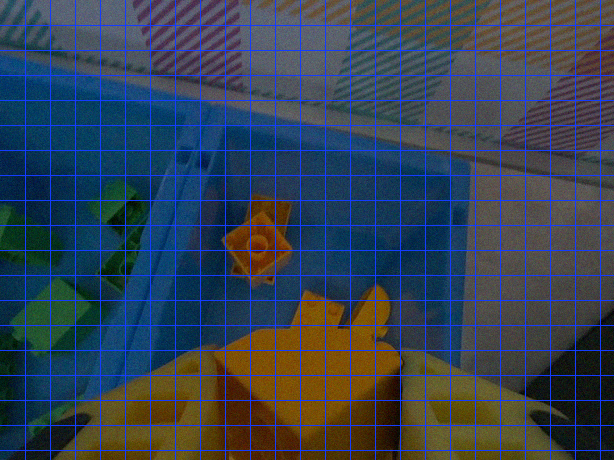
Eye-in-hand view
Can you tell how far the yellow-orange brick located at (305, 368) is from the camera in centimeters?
7.6
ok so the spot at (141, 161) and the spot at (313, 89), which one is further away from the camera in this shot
spot at (313, 89)
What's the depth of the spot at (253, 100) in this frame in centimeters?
37.1
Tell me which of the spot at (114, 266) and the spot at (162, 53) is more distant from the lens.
spot at (162, 53)
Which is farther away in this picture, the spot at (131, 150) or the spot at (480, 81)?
spot at (480, 81)
